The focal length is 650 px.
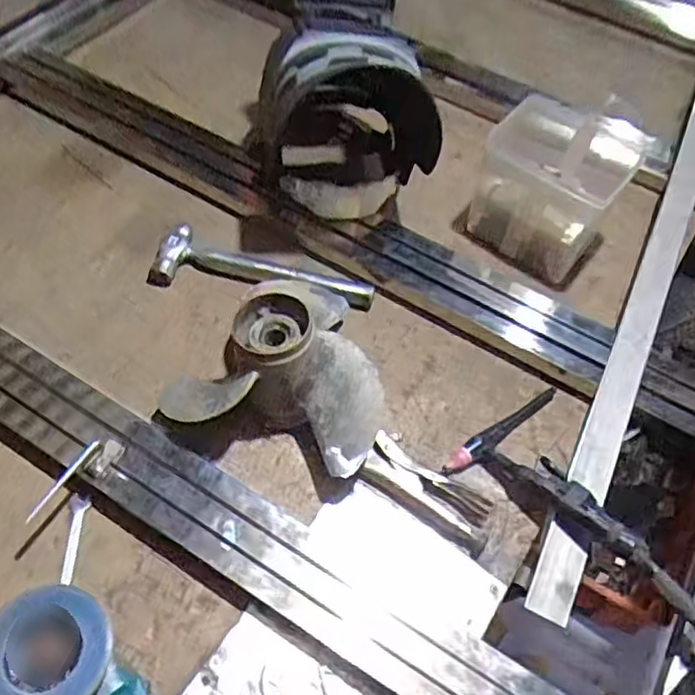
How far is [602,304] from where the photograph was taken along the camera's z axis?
34.03 inches

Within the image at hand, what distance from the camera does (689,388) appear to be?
2.368 feet

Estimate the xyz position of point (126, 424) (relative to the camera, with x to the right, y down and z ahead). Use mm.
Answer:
(-219, 76, 644)

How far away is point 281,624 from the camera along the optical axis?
591 mm

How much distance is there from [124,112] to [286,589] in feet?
1.993

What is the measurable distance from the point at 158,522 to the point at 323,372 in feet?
0.680

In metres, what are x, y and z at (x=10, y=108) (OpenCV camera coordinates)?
(-0.447, -0.318, 0.864)

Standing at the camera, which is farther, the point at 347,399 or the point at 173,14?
the point at 173,14

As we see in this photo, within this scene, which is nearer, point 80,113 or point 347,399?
point 347,399

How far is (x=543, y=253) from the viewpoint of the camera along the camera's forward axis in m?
0.794

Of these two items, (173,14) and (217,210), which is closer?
(217,210)

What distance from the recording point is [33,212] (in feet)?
2.645

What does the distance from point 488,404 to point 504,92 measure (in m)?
0.421

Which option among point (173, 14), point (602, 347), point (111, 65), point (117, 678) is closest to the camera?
point (117, 678)

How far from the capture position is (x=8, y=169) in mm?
836

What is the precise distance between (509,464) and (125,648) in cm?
39.8

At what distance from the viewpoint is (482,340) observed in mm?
756

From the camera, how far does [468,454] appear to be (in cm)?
67.5

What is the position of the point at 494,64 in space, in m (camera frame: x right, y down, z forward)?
(0.224, -0.431, 0.990)

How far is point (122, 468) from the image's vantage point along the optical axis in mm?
625

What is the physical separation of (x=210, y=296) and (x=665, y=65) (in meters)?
0.735

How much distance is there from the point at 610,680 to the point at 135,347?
1.182 meters

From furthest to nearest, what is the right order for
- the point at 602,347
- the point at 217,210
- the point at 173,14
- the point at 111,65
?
1. the point at 111,65
2. the point at 173,14
3. the point at 217,210
4. the point at 602,347
